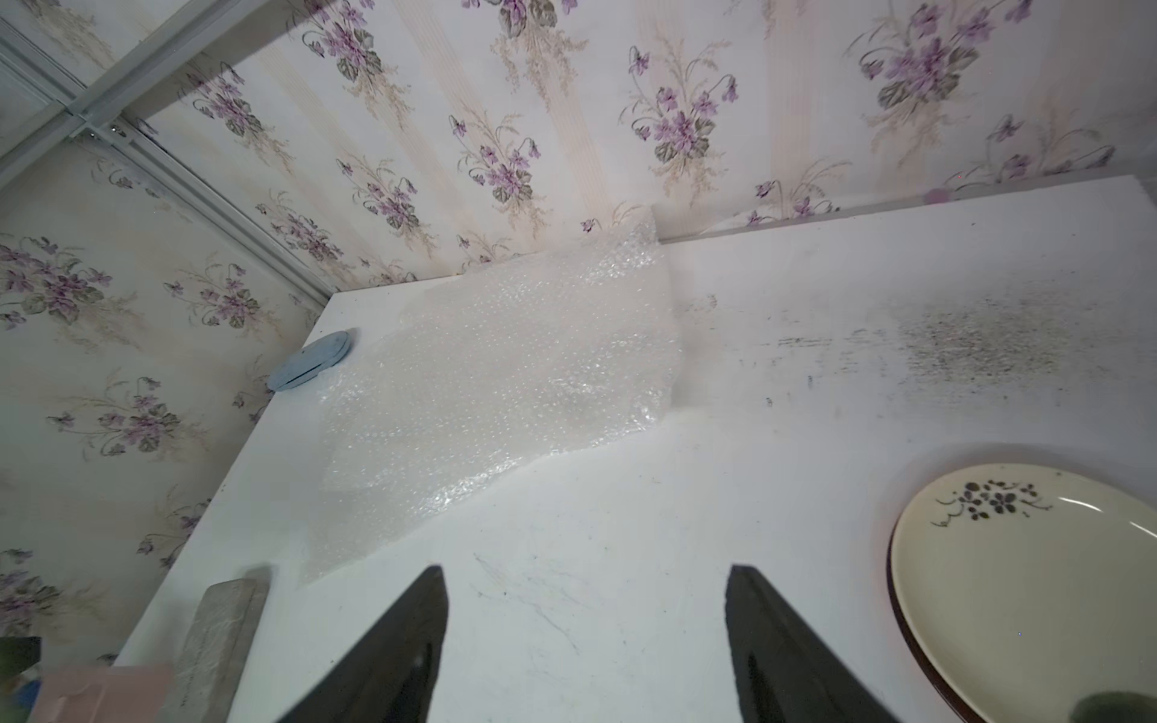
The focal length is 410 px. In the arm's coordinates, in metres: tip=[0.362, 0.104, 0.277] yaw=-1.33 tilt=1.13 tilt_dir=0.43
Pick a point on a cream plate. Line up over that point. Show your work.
Cream plate: pixel (1027, 582)
Spot straight below the gripper: (718, 651)
Offset right in the picture ≈ 0.190 m
Offset up in the picture ≈ 0.031 m
Picture right, in the arm's axes = (cos(yaw), sin(yaw)) = (cos(-1.33), sin(-1.33)) = (0.238, -0.971)
Picture up, in the arm's axes = (-sin(yaw), cos(yaw)) = (0.971, 0.238)
Move = offset right × picture right + offset up × picture up = 0.190 × (0.238, -0.971) + 0.031 × (0.971, 0.238) = (0.075, -0.177) m
Target = tip + move = (0.362, 0.104) + (0.075, -0.177) = (0.437, -0.073) m
Distance to move = √(0.075² + (-0.177)²) = 0.192 m
Lined up before the move (within 0.02 m)? 0.192 ≥ 0.02, so no
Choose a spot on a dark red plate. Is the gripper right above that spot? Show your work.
Dark red plate: pixel (937, 682)
Spot straight below the gripper: (718, 651)
Offset right in the picture ≈ 0.127 m
Offset up in the picture ≈ -0.016 m
Picture right, in the arm's axes = (cos(yaw), sin(yaw)) = (cos(-1.33), sin(-1.33)) = (0.238, -0.971)
Picture up, in the arm's axes = (-sin(yaw), cos(yaw)) = (0.971, 0.238)
Move = offset right × picture right + offset up × picture up = 0.127 × (0.238, -0.971) + (-0.016) × (0.971, 0.238) = (0.015, -0.127) m
Target = tip + move = (0.362, 0.104) + (0.015, -0.127) = (0.377, -0.023) m
Distance to move = √(0.015² + (-0.127)²) = 0.128 m
Lined up (within 0.02 m)? 0.128 ≥ 0.02, so no
